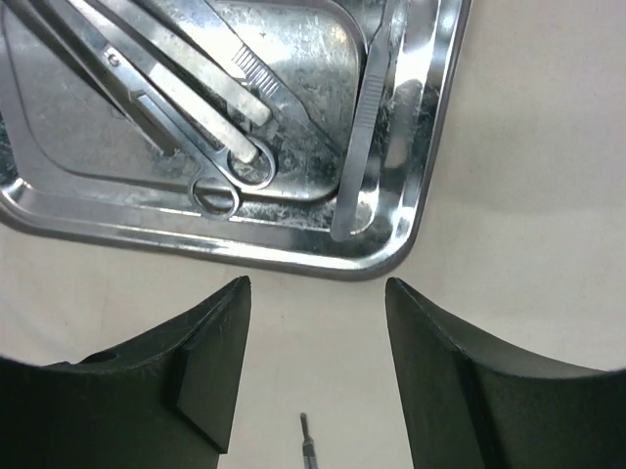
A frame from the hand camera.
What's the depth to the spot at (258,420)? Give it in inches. 11.3 in
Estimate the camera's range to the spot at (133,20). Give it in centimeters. 17.3 cm
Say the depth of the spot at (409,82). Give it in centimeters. 17.1 cm
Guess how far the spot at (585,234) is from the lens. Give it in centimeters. 19.2 cm
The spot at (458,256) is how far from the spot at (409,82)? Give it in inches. 3.7 in
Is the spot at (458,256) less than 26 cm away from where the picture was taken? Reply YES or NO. YES
